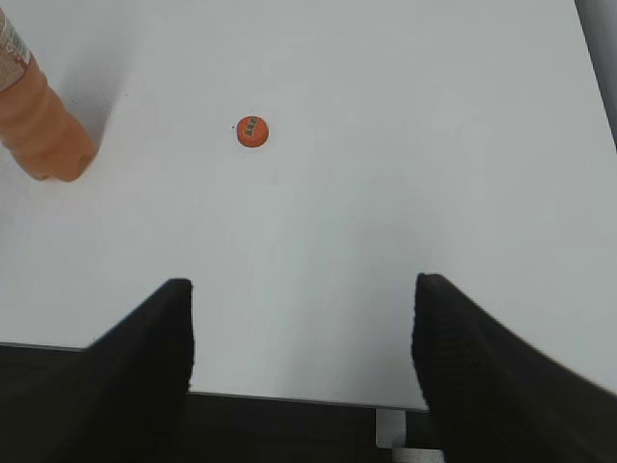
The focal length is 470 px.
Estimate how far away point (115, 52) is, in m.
0.500
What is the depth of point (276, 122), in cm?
45.9
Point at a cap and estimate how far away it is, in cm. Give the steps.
Location: (252, 130)
Endpoints: (236, 131), (268, 131)
Span in pixels = 268 - 236 = 32 px
Actual span: about 2.9 cm
Distance from the camera = focal length * actual span / span in pixels = 470 * 2.9 / 32 = 42.6 cm
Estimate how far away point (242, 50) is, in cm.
50.2
